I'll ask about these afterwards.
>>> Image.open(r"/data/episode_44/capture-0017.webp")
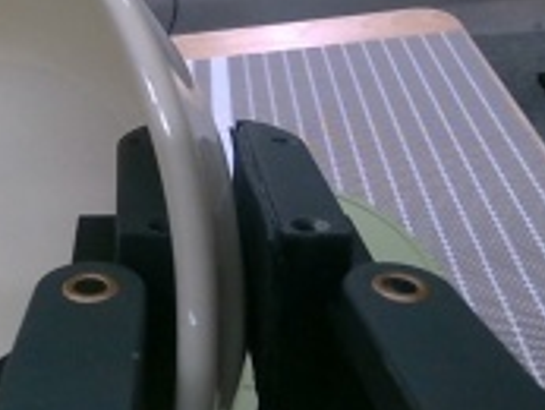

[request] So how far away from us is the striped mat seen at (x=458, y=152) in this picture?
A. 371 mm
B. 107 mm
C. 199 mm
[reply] A.
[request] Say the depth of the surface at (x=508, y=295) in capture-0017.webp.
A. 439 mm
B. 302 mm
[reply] B.
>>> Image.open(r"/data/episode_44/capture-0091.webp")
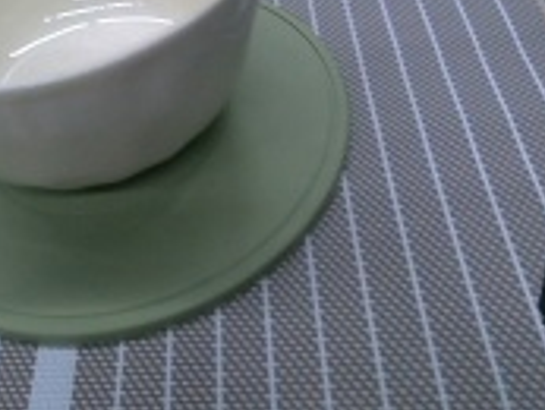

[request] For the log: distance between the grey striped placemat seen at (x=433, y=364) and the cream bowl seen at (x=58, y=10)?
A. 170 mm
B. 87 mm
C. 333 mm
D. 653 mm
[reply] A.
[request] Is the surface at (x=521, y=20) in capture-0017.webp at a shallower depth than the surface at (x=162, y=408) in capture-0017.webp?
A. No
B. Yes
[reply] A.
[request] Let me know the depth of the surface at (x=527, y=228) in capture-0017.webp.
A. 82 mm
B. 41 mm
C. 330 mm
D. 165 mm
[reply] C.
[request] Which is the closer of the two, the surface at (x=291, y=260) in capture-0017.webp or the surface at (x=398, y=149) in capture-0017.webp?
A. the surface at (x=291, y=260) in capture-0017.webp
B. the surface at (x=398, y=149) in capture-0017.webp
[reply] A.
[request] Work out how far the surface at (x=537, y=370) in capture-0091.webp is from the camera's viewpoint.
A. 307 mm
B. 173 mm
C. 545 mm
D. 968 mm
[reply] B.
